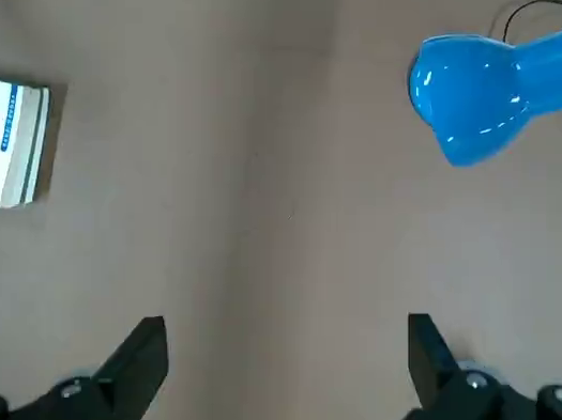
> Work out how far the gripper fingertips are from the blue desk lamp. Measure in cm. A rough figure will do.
approx 23 cm
